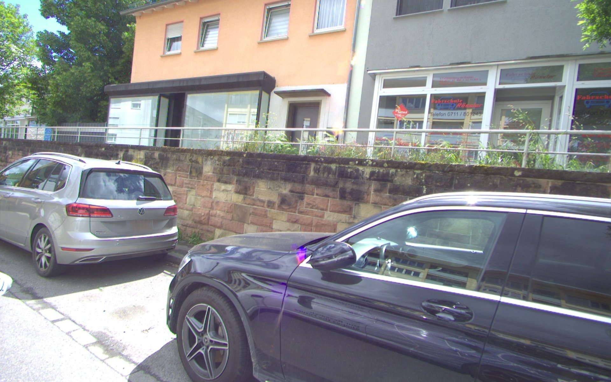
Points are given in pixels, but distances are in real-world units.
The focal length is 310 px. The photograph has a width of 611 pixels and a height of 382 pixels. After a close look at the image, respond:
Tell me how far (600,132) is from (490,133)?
1486 millimetres

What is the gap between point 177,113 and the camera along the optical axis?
12.7 metres

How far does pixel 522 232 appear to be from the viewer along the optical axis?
1572 millimetres

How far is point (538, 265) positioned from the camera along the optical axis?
150 centimetres

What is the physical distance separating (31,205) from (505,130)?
6.21 metres

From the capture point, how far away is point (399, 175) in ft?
14.0

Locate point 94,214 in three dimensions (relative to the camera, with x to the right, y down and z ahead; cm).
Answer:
(-270, 19, 401)

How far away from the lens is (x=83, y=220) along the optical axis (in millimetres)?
3933

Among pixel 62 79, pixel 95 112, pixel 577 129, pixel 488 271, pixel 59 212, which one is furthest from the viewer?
pixel 95 112

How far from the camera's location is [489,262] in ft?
9.11

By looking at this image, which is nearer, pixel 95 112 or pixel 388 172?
pixel 388 172

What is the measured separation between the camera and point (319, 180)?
4875 mm

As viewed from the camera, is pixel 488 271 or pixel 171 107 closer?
pixel 488 271

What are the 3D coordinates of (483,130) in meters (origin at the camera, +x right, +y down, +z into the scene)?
(2.18, -0.82, 3.88)

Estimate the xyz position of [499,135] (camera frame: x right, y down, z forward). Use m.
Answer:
(2.35, -0.76, 3.85)

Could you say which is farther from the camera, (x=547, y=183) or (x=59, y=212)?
(x=59, y=212)

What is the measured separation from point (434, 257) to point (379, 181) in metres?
1.62

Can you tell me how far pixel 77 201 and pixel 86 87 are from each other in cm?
1366

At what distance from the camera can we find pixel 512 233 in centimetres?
165

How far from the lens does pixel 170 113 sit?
12.6 metres

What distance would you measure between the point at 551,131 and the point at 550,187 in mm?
634

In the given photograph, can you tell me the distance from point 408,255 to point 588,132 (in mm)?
2438

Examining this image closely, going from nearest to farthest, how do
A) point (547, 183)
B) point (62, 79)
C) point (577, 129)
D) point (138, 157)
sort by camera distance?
point (547, 183)
point (577, 129)
point (138, 157)
point (62, 79)
